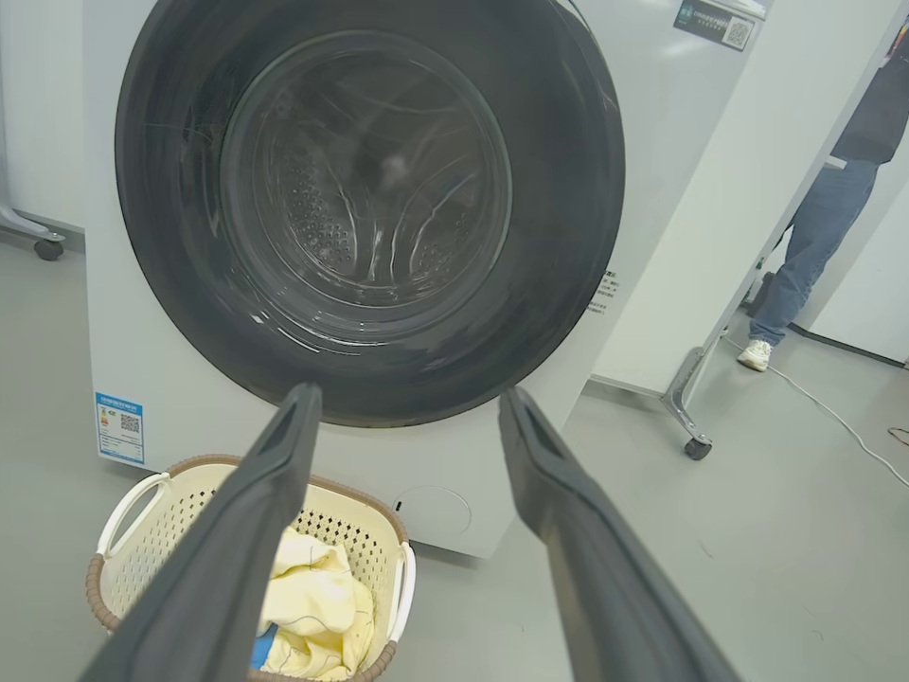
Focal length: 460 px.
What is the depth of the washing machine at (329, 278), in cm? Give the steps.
True span: about 61.0 cm
Opposite edges: (88, 278), (620, 278)
Span in pixels = 620 - 88 = 532 px
Depth = focal length * true span / span in pixels = 460 * 61.0 / 532 = 52.7 cm
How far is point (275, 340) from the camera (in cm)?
53.3
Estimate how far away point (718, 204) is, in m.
1.097
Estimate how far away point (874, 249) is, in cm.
294.0
